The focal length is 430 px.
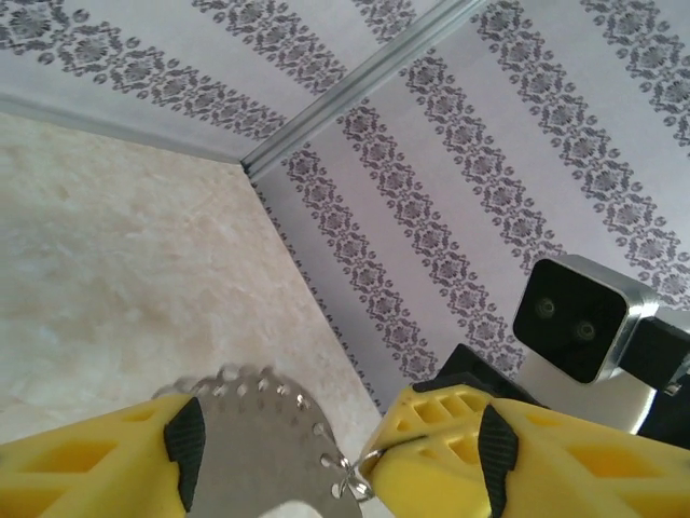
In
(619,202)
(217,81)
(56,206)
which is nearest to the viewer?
(56,206)

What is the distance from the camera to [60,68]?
0.415 m

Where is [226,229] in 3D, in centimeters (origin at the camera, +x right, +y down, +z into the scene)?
(-15.5, -4.6, 59.3)

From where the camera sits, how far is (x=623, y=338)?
6.14 inches

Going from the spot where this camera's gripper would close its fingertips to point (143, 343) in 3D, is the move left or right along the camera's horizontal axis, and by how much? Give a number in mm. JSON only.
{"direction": "left", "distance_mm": 173}

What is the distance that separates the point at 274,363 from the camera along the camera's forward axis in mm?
523

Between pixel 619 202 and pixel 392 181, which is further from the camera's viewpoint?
pixel 392 181

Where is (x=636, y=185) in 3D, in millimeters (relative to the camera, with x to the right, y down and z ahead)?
(441, -114, 618)

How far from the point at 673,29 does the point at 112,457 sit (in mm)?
811

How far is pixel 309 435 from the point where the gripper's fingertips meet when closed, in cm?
5.6

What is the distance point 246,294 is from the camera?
55.1cm

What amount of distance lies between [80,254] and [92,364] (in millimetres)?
102

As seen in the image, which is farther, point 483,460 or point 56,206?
point 56,206

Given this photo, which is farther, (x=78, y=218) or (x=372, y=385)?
(x=372, y=385)

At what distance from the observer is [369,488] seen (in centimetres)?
13.7

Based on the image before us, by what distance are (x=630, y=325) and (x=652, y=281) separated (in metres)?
0.589

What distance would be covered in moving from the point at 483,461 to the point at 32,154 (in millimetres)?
444

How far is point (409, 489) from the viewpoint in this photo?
0.429ft

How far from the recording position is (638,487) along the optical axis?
5.9cm

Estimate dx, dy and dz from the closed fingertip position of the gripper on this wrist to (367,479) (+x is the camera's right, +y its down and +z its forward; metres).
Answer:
(0.009, 0.035, 0.041)

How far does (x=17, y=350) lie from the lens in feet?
0.936

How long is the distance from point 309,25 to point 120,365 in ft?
1.561

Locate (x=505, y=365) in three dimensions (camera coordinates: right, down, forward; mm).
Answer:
(277, 170, 700)

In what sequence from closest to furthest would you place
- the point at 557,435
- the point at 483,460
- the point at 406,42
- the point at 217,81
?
the point at 557,435 < the point at 483,460 < the point at 217,81 < the point at 406,42

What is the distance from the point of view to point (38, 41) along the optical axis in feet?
1.244

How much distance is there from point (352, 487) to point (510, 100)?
68.0 centimetres

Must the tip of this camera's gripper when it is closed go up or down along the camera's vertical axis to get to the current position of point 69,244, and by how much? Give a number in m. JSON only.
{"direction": "up", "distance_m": 0.050}
